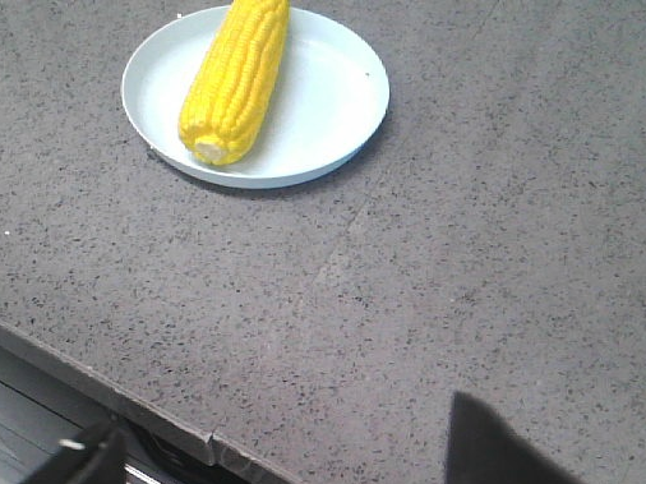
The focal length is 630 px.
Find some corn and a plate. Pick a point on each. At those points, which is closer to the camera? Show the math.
Corn: pixel (234, 75), depth ≈ 39.6 cm
Plate: pixel (327, 110), depth ≈ 45.1 cm
Comparison: 39.6 < 45.1
Closer: corn
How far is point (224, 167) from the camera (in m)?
0.414
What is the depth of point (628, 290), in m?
0.373
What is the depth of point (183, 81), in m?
0.460
